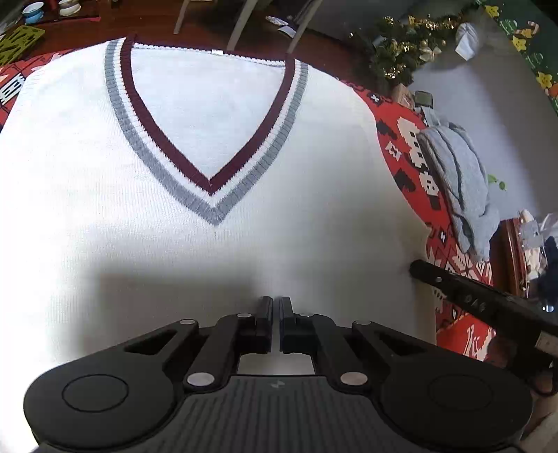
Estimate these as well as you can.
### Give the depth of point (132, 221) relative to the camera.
13.6cm.

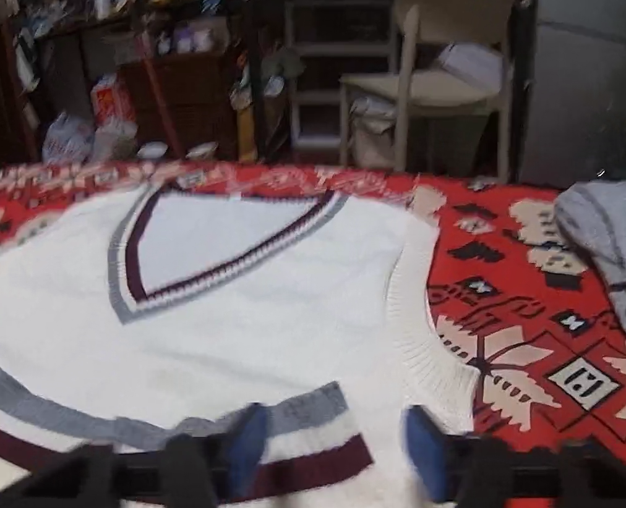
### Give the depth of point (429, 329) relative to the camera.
25.2cm.

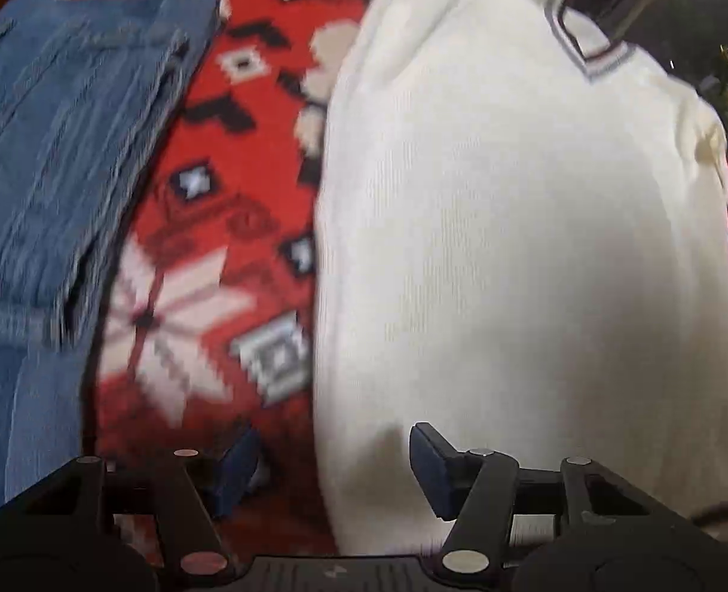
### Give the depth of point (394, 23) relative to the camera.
26.1cm.

